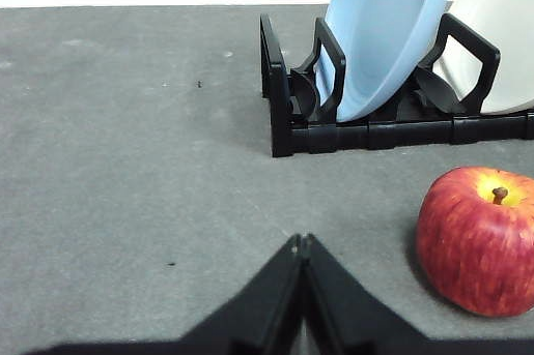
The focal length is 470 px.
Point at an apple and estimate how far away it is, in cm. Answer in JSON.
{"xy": [494, 229], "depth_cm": 22.0}
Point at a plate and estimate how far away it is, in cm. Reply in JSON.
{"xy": [385, 9], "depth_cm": 40.4}
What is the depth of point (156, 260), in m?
0.28
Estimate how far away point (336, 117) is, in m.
0.38
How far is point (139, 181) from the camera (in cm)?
34.3
